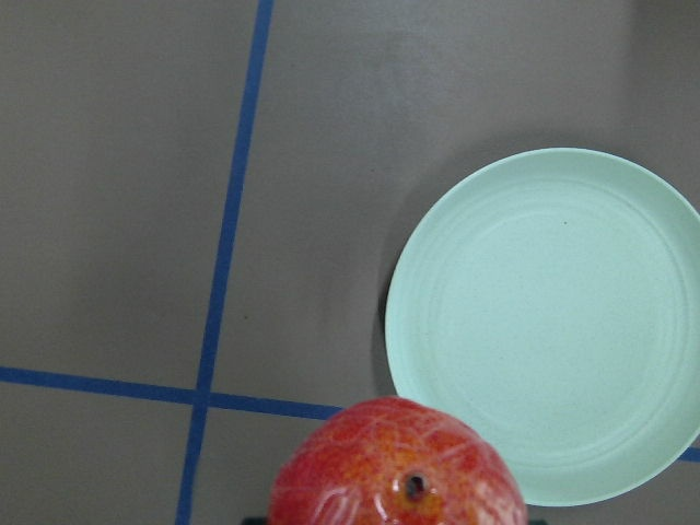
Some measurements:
lens-to-spot at pixel (398, 340) distance = 0.327 metres
the spot at pixel (190, 281) depth from viewpoint = 0.345 metres
distance between the spot at pixel (462, 377) and the spot at pixel (117, 296) = 0.240 metres
distance from camera to the spot at pixel (473, 407) = 0.343 metres
the spot at pixel (462, 377) camera depth = 0.343 metres
which farther the spot at pixel (378, 475) or the spot at pixel (117, 296) = The spot at pixel (117, 296)
measured depth of the spot at pixel (470, 115) = 0.356 metres
